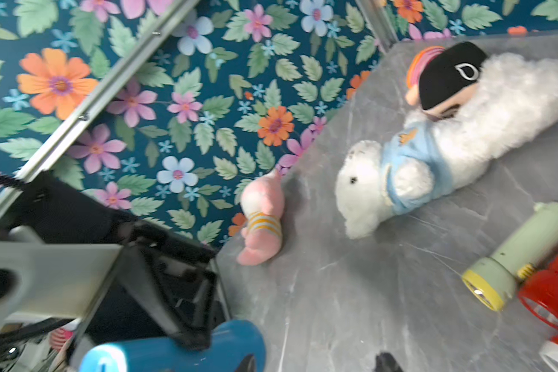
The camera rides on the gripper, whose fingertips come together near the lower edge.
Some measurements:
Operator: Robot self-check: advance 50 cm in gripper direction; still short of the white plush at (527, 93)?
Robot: Nope.
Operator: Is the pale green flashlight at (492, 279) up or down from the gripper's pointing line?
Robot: Down.
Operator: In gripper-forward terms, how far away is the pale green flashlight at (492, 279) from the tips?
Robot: 16.6 cm.
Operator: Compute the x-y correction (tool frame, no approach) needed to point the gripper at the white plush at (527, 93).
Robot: Right by 21.2 cm and up by 5.4 cm.
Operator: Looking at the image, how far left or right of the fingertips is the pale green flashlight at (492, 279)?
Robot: Right by 18.2 cm.
